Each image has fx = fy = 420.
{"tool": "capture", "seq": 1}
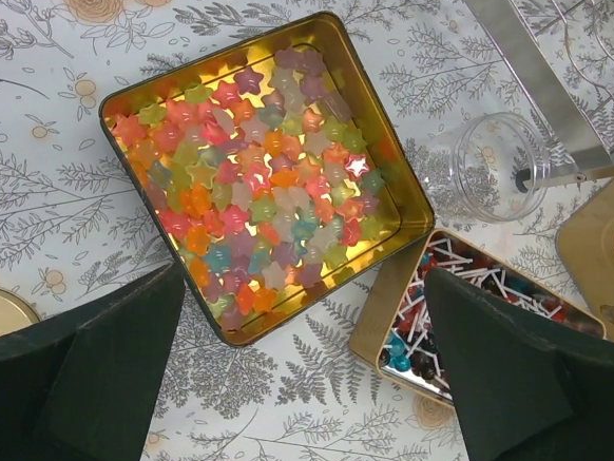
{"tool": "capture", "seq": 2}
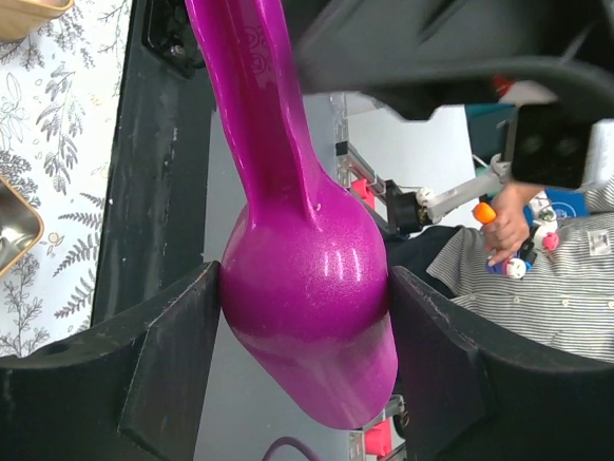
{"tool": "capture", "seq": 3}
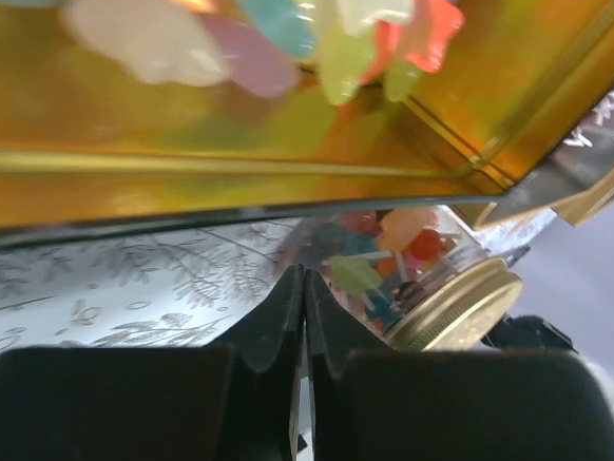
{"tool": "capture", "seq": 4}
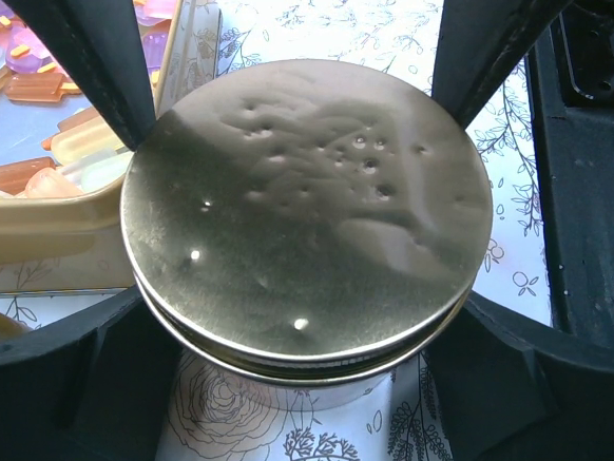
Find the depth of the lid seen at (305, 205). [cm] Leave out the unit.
8.6
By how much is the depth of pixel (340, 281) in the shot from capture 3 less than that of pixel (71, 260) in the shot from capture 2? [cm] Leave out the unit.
15.1
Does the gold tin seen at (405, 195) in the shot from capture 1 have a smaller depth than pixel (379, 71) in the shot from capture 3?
no
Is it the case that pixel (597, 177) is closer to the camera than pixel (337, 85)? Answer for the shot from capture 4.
no
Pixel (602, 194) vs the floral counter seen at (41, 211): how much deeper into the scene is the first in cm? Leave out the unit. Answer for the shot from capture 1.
12.6
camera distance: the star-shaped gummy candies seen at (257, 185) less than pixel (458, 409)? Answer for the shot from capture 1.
no
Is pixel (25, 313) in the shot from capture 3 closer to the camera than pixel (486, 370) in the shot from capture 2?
no
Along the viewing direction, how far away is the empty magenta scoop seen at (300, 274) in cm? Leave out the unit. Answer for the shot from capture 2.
12.1
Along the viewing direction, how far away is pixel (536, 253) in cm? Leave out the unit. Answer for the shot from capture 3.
76.6
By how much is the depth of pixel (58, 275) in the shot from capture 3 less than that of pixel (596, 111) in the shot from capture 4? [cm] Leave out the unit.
9.0
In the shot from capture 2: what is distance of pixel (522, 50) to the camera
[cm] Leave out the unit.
12.6
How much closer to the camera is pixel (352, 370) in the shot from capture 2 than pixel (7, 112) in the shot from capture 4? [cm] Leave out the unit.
4.9
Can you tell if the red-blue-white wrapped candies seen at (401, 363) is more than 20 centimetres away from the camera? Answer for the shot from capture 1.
yes
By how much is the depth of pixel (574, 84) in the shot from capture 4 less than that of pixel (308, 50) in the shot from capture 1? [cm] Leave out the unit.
11.5
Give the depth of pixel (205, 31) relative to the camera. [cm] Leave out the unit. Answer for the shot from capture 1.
30.3
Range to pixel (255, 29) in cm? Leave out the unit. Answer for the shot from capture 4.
22.9
